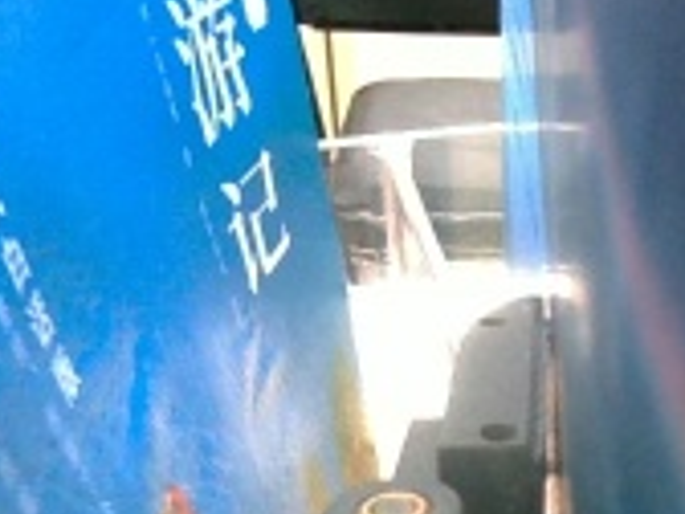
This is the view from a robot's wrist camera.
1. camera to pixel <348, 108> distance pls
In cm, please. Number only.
128.0
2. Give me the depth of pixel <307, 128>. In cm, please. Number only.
20.8
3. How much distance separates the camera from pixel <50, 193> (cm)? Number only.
11.4
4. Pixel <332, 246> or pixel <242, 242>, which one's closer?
pixel <242, 242>
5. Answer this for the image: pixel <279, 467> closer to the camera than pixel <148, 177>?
no
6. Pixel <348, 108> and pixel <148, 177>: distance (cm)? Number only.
115.7
